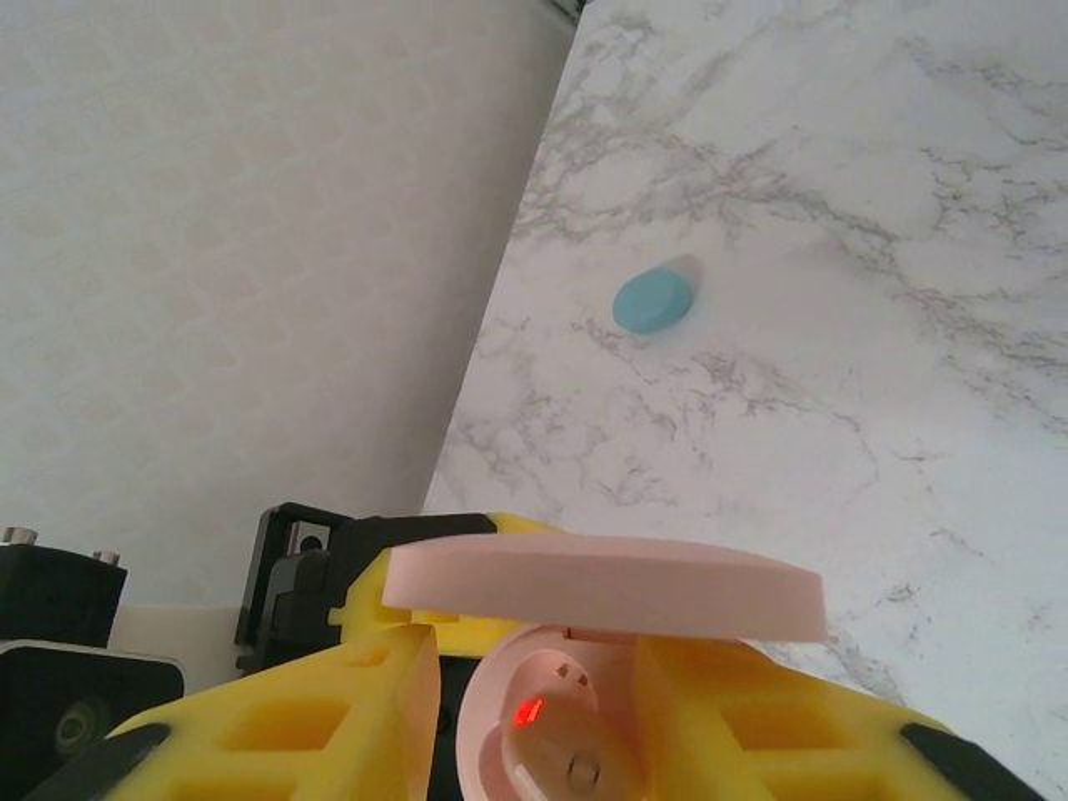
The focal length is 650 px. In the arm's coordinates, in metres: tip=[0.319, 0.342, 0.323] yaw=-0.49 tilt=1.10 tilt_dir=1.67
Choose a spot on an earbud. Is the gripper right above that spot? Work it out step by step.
Earbud: at (561, 751)
Where the gripper would land: (599, 648)
Offset right in the image: about -0.004 m
Offset up in the image: about -0.014 m
Image right, in the arm's axes = (cos(yaw), sin(yaw)) = (cos(-0.49), sin(-0.49)) = (0.882, -0.471)
Image up, in the arm's axes = (-sin(yaw), cos(yaw)) = (0.471, 0.882)
Move = offset right * image right + offset up * image up = -0.004 * (0.882, -0.471) + (-0.014) * (0.471, 0.882) = (-0.010, -0.010) m
Goal = tip + move = (0.319, 0.342) + (-0.010, -0.010) = (0.309, 0.332) m
Length of the move = sqrt((-0.010)^2 + (-0.010)^2) = 0.014 m
Lined up (within 0.02 m)? 0.014 < 0.02, so yes
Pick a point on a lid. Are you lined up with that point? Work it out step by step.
Lid: at (664, 588)
Where the gripper would land: (599, 648)
Offset right in the image: about 0.031 m
Offset up in the image: about 0.005 m
Image right, in the arm's axes = (cos(yaw), sin(yaw)) = (cos(-0.49), sin(-0.49)) = (0.882, -0.471)
Image up, in the arm's axes = (-sin(yaw), cos(yaw)) = (0.471, 0.882)
Move = offset right * image right + offset up * image up = 0.031 * (0.882, -0.471) + 0.005 * (0.471, 0.882) = (0.030, -0.010) m
Goal = tip + move = (0.319, 0.342) + (0.030, -0.010) = (0.349, 0.332) m
Length of the move = sqrt(0.030^2 + (-0.010)^2) = 0.032 m
Lined up (within 0.02 m)? 0.032 >= 0.02, so no
